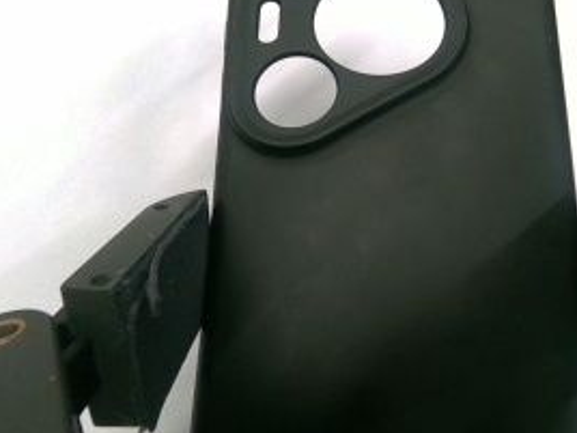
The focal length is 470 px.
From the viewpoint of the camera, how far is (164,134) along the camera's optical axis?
0.525 ft

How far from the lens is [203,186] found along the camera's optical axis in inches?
6.04

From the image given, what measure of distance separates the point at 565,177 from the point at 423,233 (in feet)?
0.10

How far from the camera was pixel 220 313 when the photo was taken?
0.310 feet

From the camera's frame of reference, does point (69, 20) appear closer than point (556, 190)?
No

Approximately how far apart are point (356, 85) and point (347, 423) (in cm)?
6.8

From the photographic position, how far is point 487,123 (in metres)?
0.09

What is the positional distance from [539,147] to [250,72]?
6.3 centimetres

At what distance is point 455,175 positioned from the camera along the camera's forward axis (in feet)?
0.30

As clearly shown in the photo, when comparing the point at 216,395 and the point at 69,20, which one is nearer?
the point at 216,395

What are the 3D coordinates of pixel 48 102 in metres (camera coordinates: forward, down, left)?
(0.164, -0.038, 0.078)

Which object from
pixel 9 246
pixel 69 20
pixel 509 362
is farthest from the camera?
pixel 69 20

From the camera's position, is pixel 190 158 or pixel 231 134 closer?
pixel 231 134

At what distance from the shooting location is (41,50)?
0.561 ft

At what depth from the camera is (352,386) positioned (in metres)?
0.09

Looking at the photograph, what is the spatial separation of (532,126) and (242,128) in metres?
0.06

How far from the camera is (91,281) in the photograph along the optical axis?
0.07m

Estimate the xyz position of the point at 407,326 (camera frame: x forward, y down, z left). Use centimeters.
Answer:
(8.7, 2.1, -2.3)

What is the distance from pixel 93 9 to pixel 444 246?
15.7cm

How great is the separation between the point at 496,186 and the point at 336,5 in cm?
12.1

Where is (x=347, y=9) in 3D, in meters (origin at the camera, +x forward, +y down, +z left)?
(0.180, -0.081, -0.023)

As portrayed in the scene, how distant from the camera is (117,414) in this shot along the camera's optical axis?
0.244ft

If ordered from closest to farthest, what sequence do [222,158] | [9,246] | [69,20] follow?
[222,158], [9,246], [69,20]
